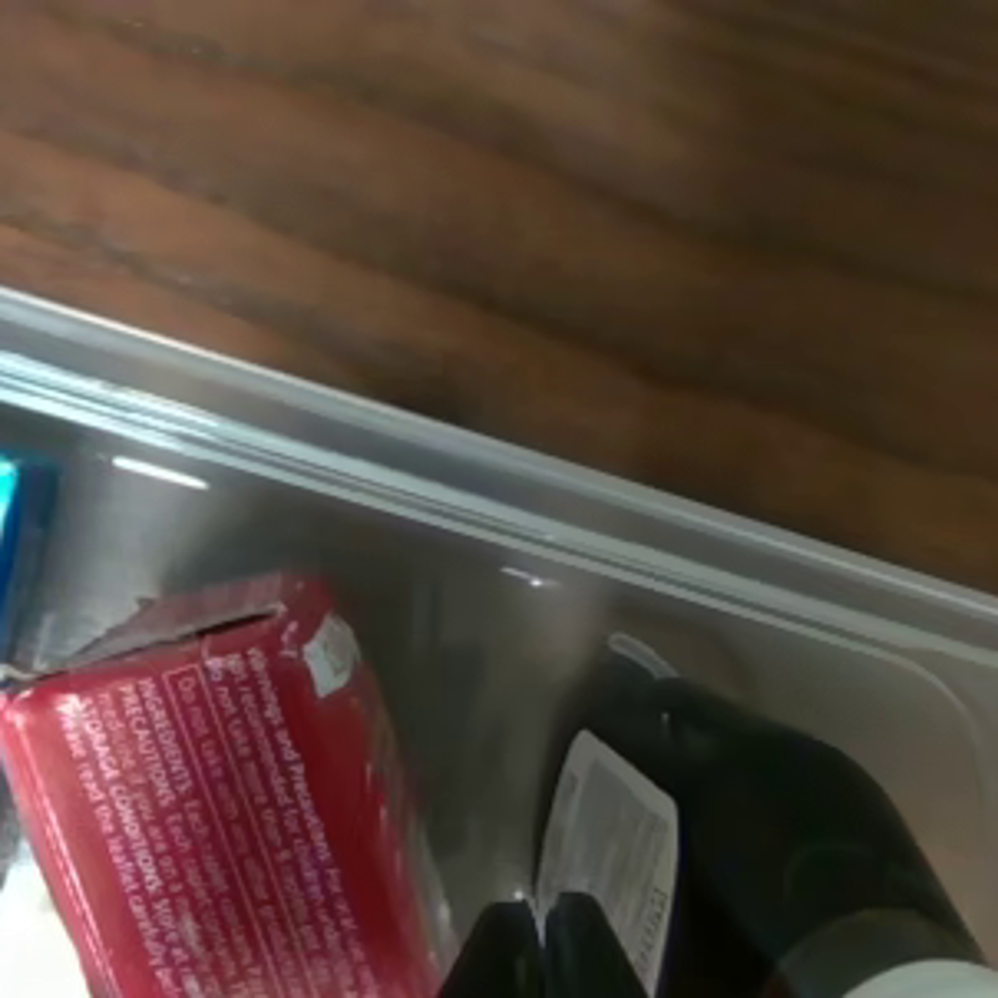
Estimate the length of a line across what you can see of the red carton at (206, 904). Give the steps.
Real size ~ 3.3 cm
Edges: (80, 956), (404, 824)
Apparent size = sqrt((404 - 80)**2 + (956 - 824)**2) = 350 px
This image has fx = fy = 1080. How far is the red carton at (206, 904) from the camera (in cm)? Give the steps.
Depth = focal length * real size / apparent size = 1080 * 3.3 / 350 = 10.2 cm
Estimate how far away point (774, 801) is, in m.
0.119
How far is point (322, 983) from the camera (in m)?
0.106
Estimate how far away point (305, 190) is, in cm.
17.0
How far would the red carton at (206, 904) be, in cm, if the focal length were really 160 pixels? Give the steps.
Depth = focal length * real size / apparent size = 160 * 3.3 / 350 = 1.5 cm
